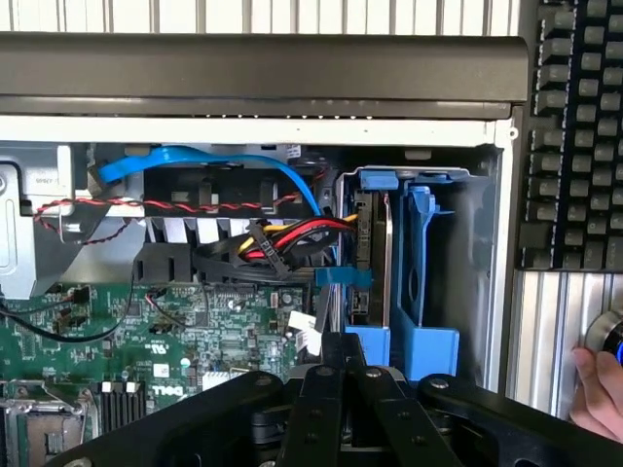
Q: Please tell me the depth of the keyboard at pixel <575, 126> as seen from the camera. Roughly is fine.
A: 30 centimeters.
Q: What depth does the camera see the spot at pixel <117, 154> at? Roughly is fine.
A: 19 centimeters.
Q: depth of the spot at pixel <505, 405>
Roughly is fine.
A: 9 centimeters.
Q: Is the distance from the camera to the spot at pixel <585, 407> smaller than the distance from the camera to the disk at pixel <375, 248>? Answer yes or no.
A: No.
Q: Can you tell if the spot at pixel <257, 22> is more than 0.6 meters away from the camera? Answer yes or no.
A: No.
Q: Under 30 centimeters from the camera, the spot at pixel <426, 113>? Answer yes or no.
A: Yes.
